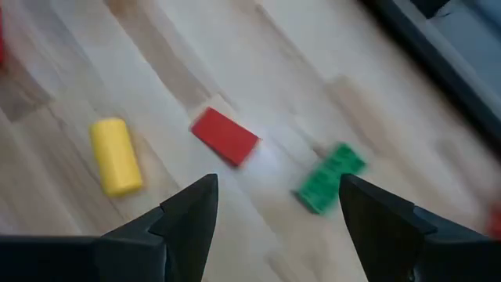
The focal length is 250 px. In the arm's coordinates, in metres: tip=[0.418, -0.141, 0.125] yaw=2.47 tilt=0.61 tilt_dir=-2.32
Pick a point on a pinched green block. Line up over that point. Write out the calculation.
Pinched green block: pixel (317, 194)
Going straight down, the gripper lands at: (258, 197)
Offset right in the image ≈ 0.049 m
Offset up in the image ≈ 0.001 m
Image right, in the arm's axes = (cos(yaw), sin(yaw)) = (cos(2.47), sin(2.47)) = (-0.783, 0.622)
Image up, in the arm's axes = (-sin(yaw), cos(yaw)) = (-0.622, -0.783)
Move = offset right * image right + offset up * image up = 0.049 * (-0.783, 0.622) + 0.001 * (-0.622, -0.783) = (-0.039, 0.030) m
New position = tip + move = (0.418, -0.141) + (-0.039, 0.030) = (0.379, -0.111) m
Length of the move = sqrt((-0.039)^2 + 0.030^2) = 0.049 m
Lined up before moving (within 0.02 m)? 0.049 >= 0.02, so no
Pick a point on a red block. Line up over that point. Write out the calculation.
Red block: pixel (225, 136)
Going straight down, the gripper lands at: (258, 197)
Offset right in the image ≈ -0.032 m
Offset up in the image ≈ 0.051 m
Image right, in the arm's axes = (cos(yaw), sin(yaw)) = (cos(2.47), sin(2.47)) = (-0.783, 0.622)
Image up, in the arm's axes = (-sin(yaw), cos(yaw)) = (-0.622, -0.783)
Move = offset right * image right + offset up * image up = -0.032 * (-0.783, 0.622) + 0.051 * (-0.622, -0.783) = (-0.007, -0.060) m
New position = tip + move = (0.418, -0.141) + (-0.007, -0.060) = (0.411, -0.201) m
Length of the move = sqrt((-0.007)^2 + (-0.060)^2) = 0.060 m
Lined up before moving (within 0.02 m)? 0.060 >= 0.02, so no
